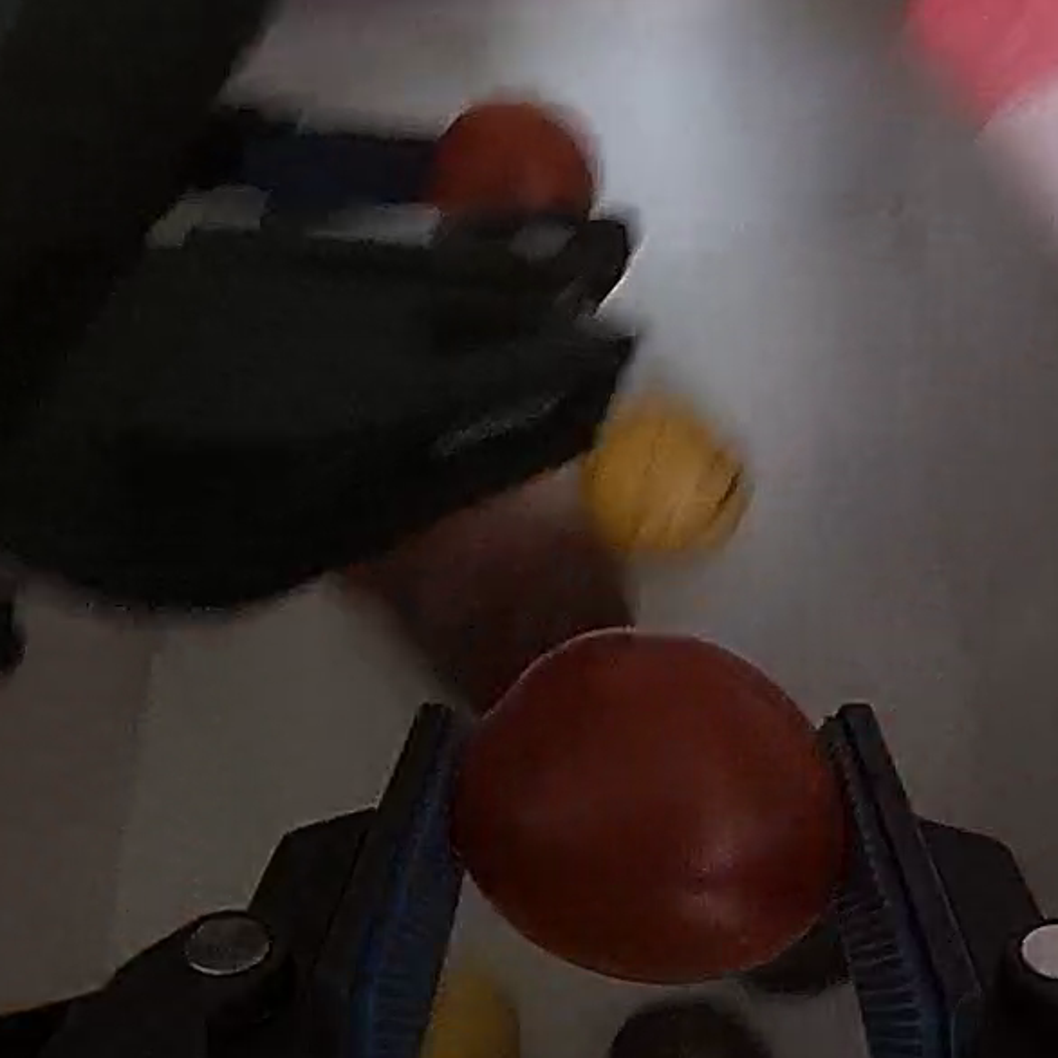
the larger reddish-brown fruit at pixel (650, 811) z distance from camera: 101 millimetres
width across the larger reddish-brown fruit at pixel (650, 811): 39 millimetres
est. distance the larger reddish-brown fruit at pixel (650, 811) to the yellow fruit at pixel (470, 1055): 163 millimetres
